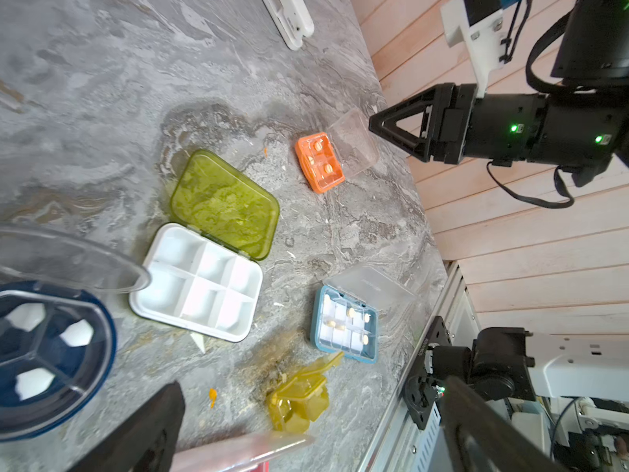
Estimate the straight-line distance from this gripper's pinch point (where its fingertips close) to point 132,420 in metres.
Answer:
0.055

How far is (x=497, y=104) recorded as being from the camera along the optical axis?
0.810 feet

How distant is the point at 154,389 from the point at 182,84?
9.45 inches

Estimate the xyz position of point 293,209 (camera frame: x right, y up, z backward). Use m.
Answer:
(-0.026, 0.029, -0.313)

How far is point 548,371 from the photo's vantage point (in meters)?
0.338

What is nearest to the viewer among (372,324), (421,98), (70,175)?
(70,175)

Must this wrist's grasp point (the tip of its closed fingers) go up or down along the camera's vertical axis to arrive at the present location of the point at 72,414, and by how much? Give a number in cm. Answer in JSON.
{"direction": "down", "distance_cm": 3.9}

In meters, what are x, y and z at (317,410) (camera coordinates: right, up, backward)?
(0.003, -0.153, -0.244)

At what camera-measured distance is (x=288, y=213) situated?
0.307 m

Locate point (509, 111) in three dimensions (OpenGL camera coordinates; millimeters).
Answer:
(176, 105, -243)

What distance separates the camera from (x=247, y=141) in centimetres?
28.6

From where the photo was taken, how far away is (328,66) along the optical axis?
1.441 feet

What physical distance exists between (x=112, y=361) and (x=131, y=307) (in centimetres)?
3.0

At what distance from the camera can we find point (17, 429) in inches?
4.90

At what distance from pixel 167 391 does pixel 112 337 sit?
10.4cm

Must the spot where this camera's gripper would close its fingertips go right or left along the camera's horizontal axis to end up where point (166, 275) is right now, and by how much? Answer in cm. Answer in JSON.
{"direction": "left", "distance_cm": 10.3}

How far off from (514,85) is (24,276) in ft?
2.437

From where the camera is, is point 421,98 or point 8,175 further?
point 421,98

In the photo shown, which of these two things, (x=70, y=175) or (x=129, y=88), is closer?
(x=70, y=175)

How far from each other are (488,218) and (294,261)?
0.549 meters

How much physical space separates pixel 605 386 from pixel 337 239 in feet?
1.161

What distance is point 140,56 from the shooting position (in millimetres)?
224

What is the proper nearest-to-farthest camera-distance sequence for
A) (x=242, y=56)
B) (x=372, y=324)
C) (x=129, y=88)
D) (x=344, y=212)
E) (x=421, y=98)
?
(x=129, y=88) → (x=421, y=98) → (x=242, y=56) → (x=372, y=324) → (x=344, y=212)

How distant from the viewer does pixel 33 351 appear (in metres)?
0.137

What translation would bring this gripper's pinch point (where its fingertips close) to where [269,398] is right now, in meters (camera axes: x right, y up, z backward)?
(-0.039, -0.085, -0.141)

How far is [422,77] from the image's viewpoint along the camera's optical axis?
2.021 feet
